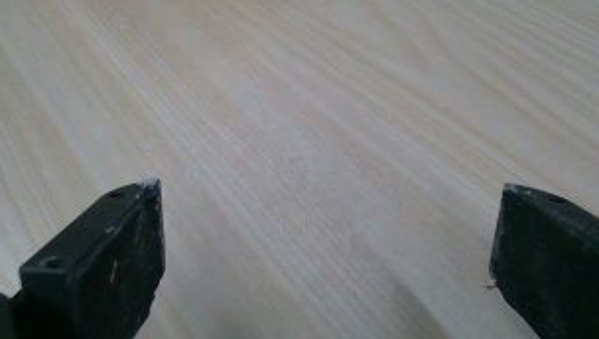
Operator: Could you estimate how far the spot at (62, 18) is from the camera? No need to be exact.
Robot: 19 centimetres.
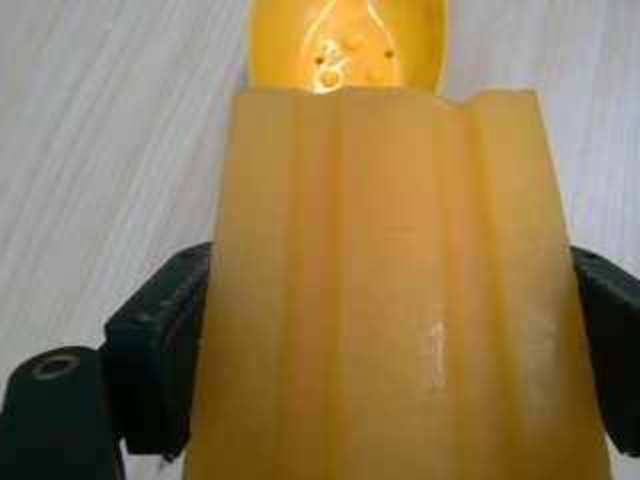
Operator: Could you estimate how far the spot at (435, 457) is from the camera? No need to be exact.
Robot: 7 centimetres.
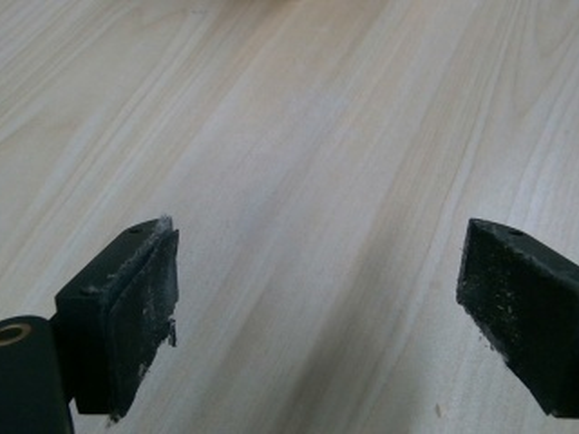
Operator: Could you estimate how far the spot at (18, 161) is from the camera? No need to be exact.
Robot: 16 centimetres.
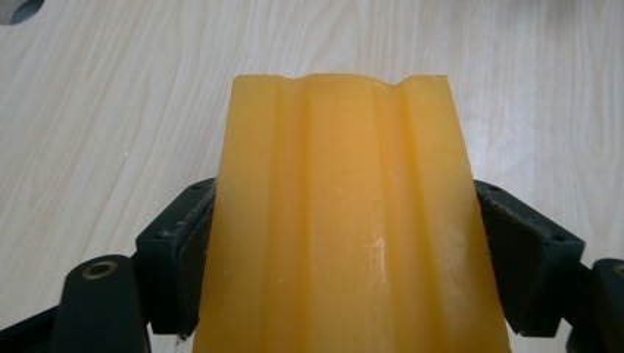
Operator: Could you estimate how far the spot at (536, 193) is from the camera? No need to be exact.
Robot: 19 centimetres.
